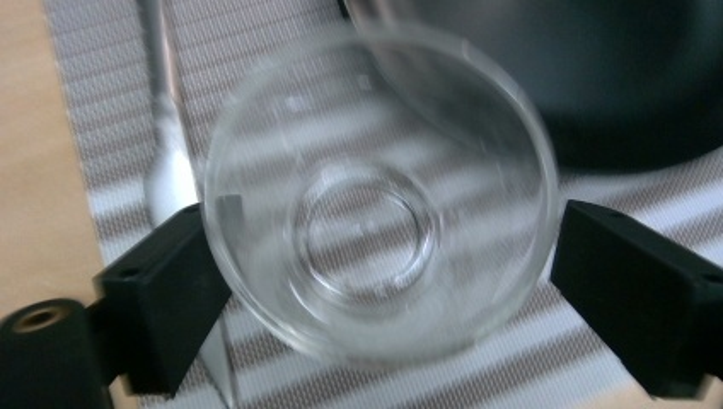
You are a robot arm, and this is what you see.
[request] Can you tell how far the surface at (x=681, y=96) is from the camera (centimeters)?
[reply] 15.7
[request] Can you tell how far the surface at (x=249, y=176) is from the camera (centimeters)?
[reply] 15.6
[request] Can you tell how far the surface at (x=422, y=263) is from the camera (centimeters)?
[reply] 15.5
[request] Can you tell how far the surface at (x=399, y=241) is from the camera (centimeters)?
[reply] 15.6
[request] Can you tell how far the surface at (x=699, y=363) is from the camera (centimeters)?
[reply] 6.3
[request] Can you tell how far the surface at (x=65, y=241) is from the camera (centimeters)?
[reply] 15.1
